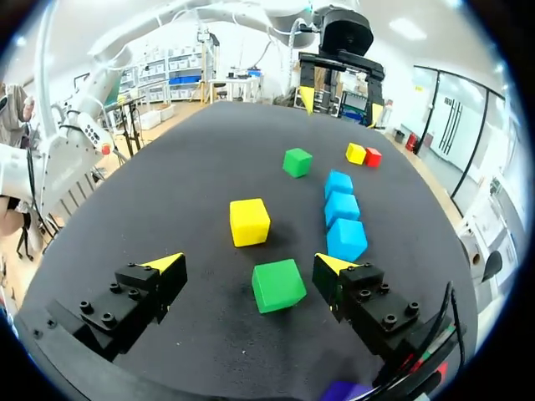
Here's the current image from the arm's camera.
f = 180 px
Find the true width of the yellow cube at (249, 217). In centimeters, please.
Answer:
It's about 3 cm across.
Determine whether the green cube at (298, 160) is wider than 8.3 cm. Return a boolean.
Answer:
False
